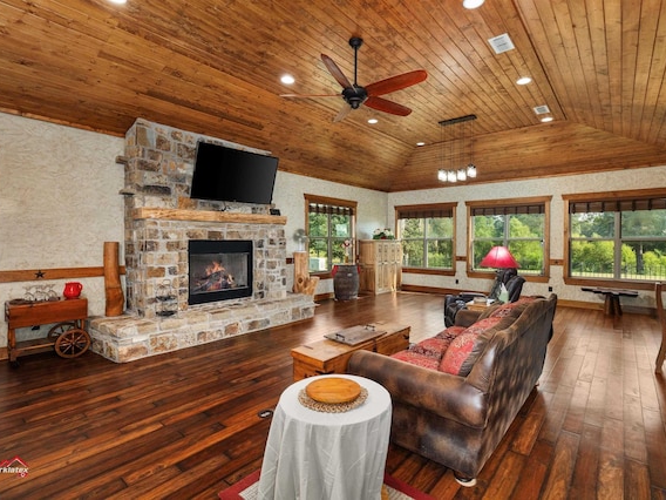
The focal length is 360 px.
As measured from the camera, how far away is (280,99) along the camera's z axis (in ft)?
17.5

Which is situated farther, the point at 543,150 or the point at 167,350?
the point at 543,150

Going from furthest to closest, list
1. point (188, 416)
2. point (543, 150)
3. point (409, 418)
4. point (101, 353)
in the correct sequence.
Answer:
1. point (543, 150)
2. point (101, 353)
3. point (188, 416)
4. point (409, 418)

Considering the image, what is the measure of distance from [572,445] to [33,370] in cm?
509

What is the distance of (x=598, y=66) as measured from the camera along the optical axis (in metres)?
3.63

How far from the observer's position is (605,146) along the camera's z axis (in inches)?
258

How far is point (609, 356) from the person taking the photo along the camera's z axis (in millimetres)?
4307

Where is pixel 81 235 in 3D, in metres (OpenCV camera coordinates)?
(-3.31, -0.19, 4.82)

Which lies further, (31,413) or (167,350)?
(167,350)

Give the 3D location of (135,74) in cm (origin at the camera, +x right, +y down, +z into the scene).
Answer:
(-227, -202, 418)

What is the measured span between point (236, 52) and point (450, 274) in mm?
7227

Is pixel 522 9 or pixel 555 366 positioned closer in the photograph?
pixel 522 9

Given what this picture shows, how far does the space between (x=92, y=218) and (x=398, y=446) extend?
4757 mm

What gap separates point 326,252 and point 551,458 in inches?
268

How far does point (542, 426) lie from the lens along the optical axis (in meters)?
2.71

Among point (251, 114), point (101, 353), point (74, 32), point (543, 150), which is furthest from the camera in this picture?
point (543, 150)

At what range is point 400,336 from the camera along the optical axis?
12.6 ft

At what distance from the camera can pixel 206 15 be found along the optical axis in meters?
3.40

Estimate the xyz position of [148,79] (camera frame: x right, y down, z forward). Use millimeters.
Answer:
(-2176, -2015, 4291)

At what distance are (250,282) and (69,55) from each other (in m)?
3.75

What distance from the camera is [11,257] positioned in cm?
430

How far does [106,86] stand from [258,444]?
4.24 meters

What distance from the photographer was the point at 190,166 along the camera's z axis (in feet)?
17.8
